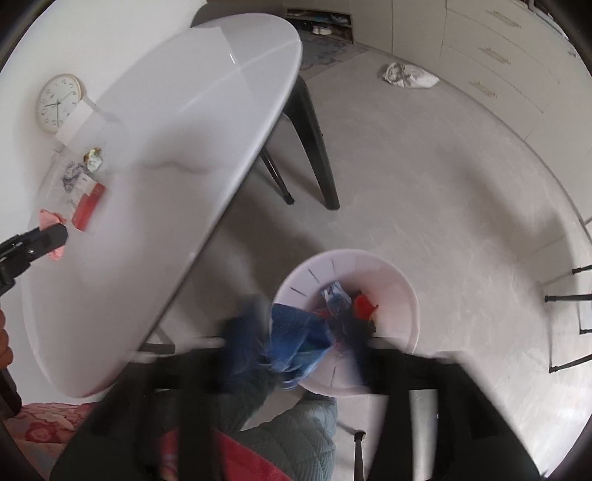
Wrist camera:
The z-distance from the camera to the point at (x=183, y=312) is 100.1 centimetres.
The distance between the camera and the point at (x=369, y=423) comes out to 67.7 centimetres.
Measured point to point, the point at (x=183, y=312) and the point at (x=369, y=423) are 99.7 centimetres apart.
